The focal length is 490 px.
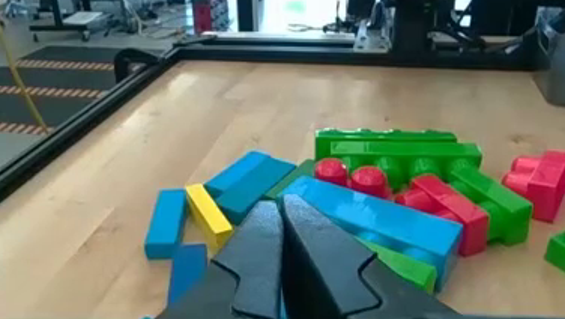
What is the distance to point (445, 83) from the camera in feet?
2.18

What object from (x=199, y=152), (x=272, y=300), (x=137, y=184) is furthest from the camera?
(x=199, y=152)

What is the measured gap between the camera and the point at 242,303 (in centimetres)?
6.3

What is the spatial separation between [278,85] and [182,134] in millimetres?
186

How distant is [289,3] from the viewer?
3885 mm

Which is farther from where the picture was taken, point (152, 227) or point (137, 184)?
point (137, 184)

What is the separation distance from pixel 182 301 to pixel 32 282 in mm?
326

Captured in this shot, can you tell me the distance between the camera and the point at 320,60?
2.472 feet

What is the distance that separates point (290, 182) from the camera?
1.397 ft

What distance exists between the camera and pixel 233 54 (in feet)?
2.58

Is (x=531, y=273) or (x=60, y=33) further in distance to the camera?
(x=60, y=33)

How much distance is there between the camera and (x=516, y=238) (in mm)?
370

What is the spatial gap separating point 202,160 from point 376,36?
418mm

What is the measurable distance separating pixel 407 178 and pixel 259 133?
182mm

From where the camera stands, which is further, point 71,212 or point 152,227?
point 71,212

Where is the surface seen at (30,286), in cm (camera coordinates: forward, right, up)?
(33.1, -18.0, -9.1)

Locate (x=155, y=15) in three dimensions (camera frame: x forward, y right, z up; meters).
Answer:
(4.448, -1.200, 1.353)

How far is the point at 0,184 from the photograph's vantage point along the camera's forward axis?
1.407 feet

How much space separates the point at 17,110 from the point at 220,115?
8.900 feet

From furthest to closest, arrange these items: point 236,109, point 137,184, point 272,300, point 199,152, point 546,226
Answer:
point 236,109 → point 199,152 → point 137,184 → point 546,226 → point 272,300

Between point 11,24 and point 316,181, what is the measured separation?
5060mm

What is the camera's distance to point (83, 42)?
407.1 cm

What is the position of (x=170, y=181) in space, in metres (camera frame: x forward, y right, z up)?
(0.457, -0.108, -0.021)
